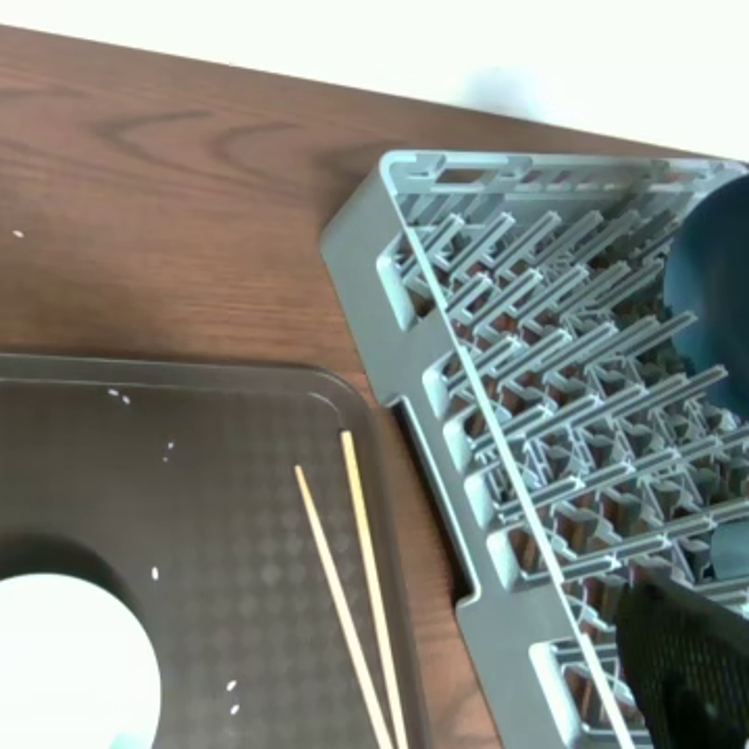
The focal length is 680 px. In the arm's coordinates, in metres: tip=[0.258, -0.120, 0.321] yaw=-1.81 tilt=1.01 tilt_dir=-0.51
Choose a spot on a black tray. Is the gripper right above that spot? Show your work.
Black tray: pixel (57, 489)
Going straight down, the gripper lands at: (59, 701)
Gap right in the image ≈ -0.020 m
Gap up in the image ≈ 0.115 m
Image right, in the arm's axes = (cos(yaw), sin(yaw)) = (cos(-1.81), sin(-1.81)) = (-0.237, -0.972)
Image up, in the arm's axes = (-sin(yaw), cos(yaw)) = (0.972, -0.237)
Move = gap right · image right + gap up · image up = -0.020 · (-0.237, -0.972) + 0.115 · (0.972, -0.237) = (0.117, -0.008) m
Goal = tip + move = (0.258, -0.120) + (0.117, -0.008) = (0.375, -0.128) m
Distance to move = √(0.117² + (-0.008)²) = 0.117 m
Lined up (within 0.02 m)? 0.117 ≥ 0.02, so no
